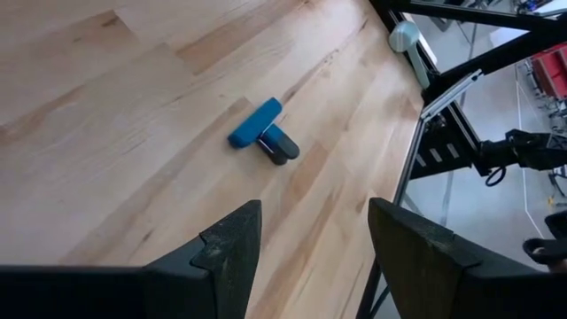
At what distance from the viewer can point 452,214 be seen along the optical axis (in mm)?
2287

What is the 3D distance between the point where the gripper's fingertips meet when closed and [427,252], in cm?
4.8

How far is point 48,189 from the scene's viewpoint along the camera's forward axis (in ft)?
0.635

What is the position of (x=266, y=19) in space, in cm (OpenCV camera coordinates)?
(-2.6, -19.2, 38.4)

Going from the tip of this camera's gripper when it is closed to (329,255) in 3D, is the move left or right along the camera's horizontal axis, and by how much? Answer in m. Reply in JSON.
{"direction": "right", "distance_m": 0.042}

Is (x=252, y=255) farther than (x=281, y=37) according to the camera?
No

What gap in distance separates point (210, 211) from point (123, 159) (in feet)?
0.277

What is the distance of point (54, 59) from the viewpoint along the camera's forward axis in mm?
216

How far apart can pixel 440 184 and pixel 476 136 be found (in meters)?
1.756

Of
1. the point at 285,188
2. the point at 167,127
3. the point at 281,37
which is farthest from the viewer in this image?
the point at 281,37

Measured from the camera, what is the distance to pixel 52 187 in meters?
0.195

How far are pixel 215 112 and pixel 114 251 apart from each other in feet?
0.504

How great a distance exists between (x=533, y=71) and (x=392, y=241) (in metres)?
5.972

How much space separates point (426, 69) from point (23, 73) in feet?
2.318

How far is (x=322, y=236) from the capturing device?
0.340 metres

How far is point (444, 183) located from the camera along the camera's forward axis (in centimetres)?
236.2

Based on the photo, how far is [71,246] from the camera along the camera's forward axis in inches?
7.58

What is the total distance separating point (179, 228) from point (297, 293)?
0.141 metres

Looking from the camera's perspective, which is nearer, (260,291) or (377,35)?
(260,291)

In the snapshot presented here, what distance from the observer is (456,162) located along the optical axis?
2.455 ft

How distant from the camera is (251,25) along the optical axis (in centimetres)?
36.2

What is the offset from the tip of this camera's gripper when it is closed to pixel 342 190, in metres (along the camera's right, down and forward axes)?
(0.066, 0.020, 0.276)

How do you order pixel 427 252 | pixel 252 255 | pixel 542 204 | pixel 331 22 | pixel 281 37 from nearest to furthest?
pixel 427 252
pixel 252 255
pixel 281 37
pixel 331 22
pixel 542 204

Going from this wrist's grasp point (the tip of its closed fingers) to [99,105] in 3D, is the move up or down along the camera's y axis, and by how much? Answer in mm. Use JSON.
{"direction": "up", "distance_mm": 64}

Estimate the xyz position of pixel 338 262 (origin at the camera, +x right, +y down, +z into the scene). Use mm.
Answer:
(65, 121, 346)

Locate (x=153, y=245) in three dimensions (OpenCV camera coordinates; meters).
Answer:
(-0.104, 0.065, 0.225)

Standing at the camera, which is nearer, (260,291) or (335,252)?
(260,291)
